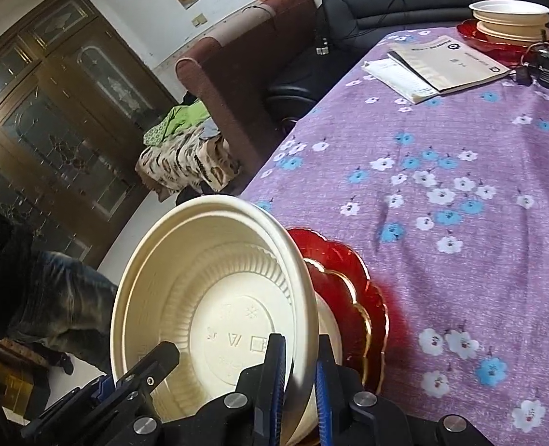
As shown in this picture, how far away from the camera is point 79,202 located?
8.117 ft

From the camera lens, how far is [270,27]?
1.293 meters

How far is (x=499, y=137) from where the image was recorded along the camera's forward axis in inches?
9.81

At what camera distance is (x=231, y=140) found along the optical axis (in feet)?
4.899

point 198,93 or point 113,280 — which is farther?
point 113,280

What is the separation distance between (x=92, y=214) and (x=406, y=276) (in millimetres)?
3067

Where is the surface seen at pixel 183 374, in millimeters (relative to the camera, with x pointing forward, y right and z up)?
(171, -62, -98)

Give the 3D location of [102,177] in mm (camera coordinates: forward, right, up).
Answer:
(2644, -1744, 519)

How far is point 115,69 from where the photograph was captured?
2.515 m

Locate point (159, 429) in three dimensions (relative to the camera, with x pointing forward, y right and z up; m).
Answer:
(0.060, -0.032, -0.052)

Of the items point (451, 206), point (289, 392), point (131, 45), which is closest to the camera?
point (289, 392)

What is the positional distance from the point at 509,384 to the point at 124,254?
2.719 m

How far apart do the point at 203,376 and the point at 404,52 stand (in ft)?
1.801

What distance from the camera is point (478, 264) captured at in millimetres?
189

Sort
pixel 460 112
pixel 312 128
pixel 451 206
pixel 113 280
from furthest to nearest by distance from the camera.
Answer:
1. pixel 113 280
2. pixel 312 128
3. pixel 460 112
4. pixel 451 206

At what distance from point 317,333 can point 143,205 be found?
306.6 cm

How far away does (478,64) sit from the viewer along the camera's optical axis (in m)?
0.336

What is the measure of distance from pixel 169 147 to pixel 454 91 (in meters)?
2.060

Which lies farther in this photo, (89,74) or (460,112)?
(89,74)

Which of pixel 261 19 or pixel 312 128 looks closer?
pixel 312 128

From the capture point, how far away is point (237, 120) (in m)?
1.337

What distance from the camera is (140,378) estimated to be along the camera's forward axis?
0.415 ft

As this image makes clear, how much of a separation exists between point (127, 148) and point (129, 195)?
499 millimetres
